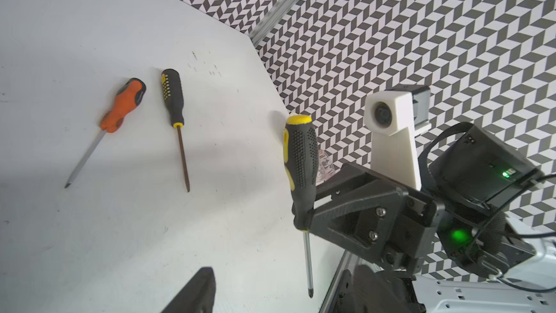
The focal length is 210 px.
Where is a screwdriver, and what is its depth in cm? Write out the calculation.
Pixel: (171, 81)
Edge pixels: (168, 69), (188, 191)
Apparent size = sqrt((188 - 168)^2 + (191 - 69)^2) = 124 px
Real size ≈ 19.0 cm
Distance from the camera = focal length * real size / apparent size = 210 * 19.0 / 124 = 32.2 cm
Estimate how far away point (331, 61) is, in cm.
69.1
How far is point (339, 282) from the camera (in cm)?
47.2
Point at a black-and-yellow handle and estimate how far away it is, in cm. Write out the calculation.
Pixel: (299, 132)
Edge pixels: (298, 114), (305, 230)
Apparent size = sqrt((305 - 298)^2 + (230 - 114)^2) = 116 px
Real size ≈ 8.7 cm
Distance from the camera = focal length * real size / apparent size = 210 * 8.7 / 116 = 15.7 cm
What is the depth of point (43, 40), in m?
0.254
